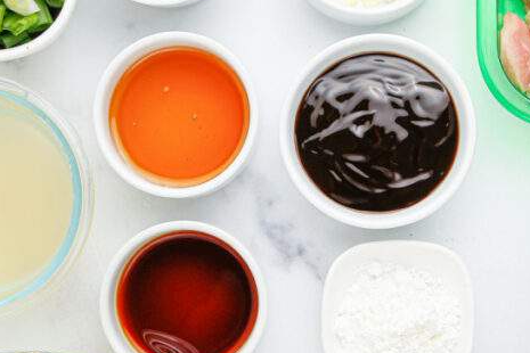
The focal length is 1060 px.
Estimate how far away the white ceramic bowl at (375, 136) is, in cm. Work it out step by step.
Opposite edges: (280, 136), (476, 136)
True size ~ 9.0 cm
Size in the image = 476 - 280 = 196 px
Distance = focal length * true size / size in the image = 1060 * 9.0 / 196 = 48.7 cm
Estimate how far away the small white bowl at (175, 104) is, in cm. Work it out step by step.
Opposite edges: (175, 31), (175, 199)
True size ~ 7.6 cm
Size in the image = 199 - 31 = 168 px
Distance = focal length * true size / size in the image = 1060 * 7.6 / 168 = 48.0 cm
